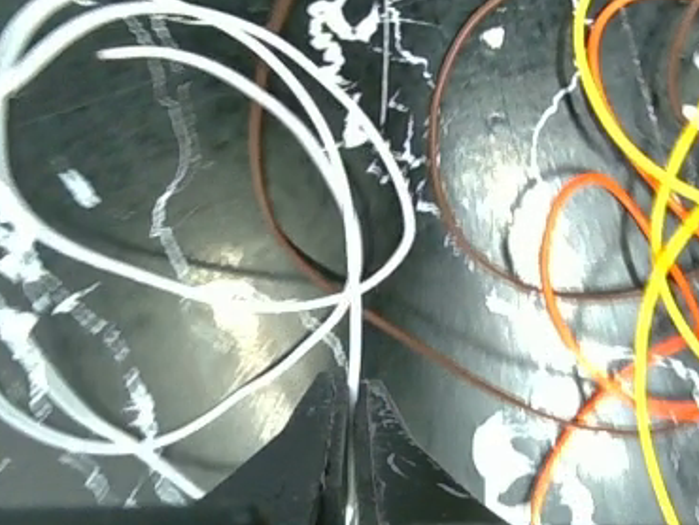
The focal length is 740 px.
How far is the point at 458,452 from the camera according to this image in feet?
0.60

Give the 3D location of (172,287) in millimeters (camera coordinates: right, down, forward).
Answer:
(-43, 6, 181)

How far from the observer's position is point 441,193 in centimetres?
17.1

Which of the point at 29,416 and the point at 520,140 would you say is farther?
the point at 29,416

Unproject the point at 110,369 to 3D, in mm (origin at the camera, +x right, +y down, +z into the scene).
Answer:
(-60, 27, 186)

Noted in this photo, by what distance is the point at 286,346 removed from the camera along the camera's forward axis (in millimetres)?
181

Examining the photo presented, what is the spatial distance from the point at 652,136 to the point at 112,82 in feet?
0.41

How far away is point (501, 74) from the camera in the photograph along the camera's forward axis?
16.6 cm

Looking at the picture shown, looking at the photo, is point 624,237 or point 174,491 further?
point 174,491

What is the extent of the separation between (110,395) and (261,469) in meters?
0.10

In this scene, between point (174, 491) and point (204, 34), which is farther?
point (174, 491)

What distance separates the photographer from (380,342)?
0.18 metres

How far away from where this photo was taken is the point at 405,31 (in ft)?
0.55

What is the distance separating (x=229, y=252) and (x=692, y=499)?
131 mm

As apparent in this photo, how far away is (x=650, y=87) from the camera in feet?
0.54

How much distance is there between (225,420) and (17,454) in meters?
0.06

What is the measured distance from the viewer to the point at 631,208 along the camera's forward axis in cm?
16.8

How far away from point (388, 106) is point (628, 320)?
0.249 feet

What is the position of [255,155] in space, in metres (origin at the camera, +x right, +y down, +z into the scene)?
(-0.022, -0.025, 0.173)

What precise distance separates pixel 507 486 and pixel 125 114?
0.13 m

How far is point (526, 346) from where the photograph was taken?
177mm
